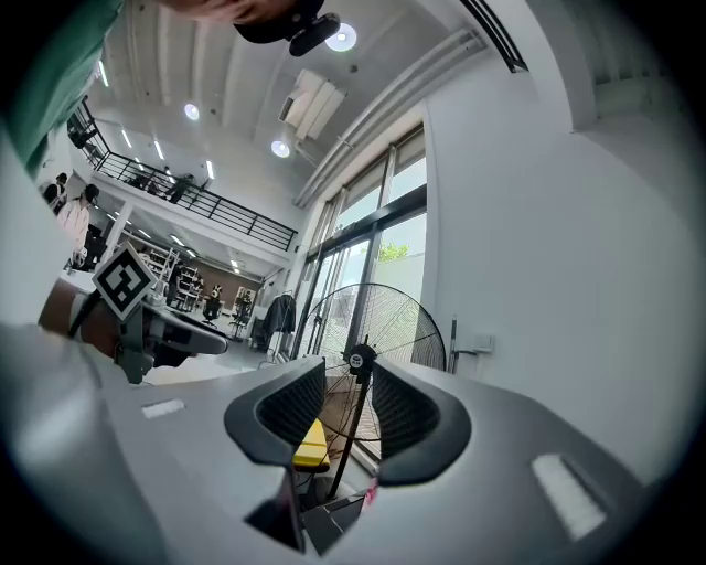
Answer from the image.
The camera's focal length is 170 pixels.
Input: Given the point at (299, 204) and the fan, return the one farther from the camera.
Output: the point at (299, 204)
Input: What's the camera's distance to the point at (415, 280)?
Output: about 4.6 feet
